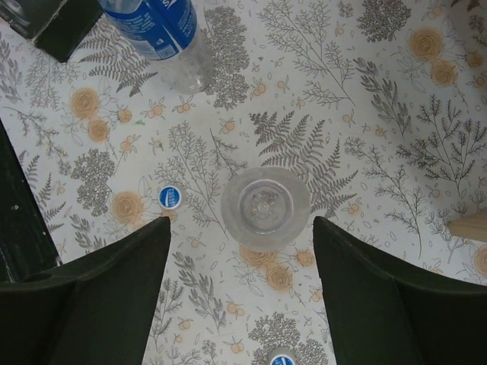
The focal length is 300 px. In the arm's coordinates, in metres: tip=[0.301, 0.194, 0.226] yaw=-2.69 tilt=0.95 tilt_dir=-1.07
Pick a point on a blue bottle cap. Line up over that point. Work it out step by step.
Blue bottle cap: pixel (170, 195)
Going straight down, the gripper lands at: (256, 215)
Gap right in the image: about -0.105 m
Gap up in the image: about 0.023 m
Image right, in the arm's axes = (cos(yaw), sin(yaw)) = (cos(-2.69), sin(-2.69)) = (-0.900, -0.436)
Image up, in the arm's axes = (-sin(yaw), cos(yaw)) = (0.436, -0.900)
Move = gap right * image right + gap up * image up = -0.105 * (-0.900, -0.436) + 0.023 * (0.436, -0.900) = (0.105, 0.025) m
Goal = tip + move = (0.301, 0.194) + (0.105, 0.025) = (0.406, 0.219) m
Length of the move = sqrt(0.105^2 + 0.025^2) = 0.108 m
Lined up to begin with (within 0.02 m)? 0.108 >= 0.02, so no
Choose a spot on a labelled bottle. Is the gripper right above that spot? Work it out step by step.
Labelled bottle: pixel (161, 28)
Going straight down, the gripper lands at: (256, 215)
Gap right in the image: about -0.069 m
Gap up in the image: about 0.151 m
Image right, in the arm's axes = (cos(yaw), sin(yaw)) = (cos(-2.69), sin(-2.69)) = (-0.900, -0.436)
Image up, in the arm's axes = (-sin(yaw), cos(yaw)) = (0.436, -0.900)
Move = gap right * image right + gap up * image up = -0.069 * (-0.900, -0.436) + 0.151 * (0.436, -0.900) = (0.128, -0.106) m
Goal = tip + move = (0.301, 0.194) + (0.128, -0.106) = (0.429, 0.088) m
Length of the move = sqrt(0.128^2 + (-0.106)^2) = 0.166 m
Lined up (within 0.02 m)? 0.166 >= 0.02, so no
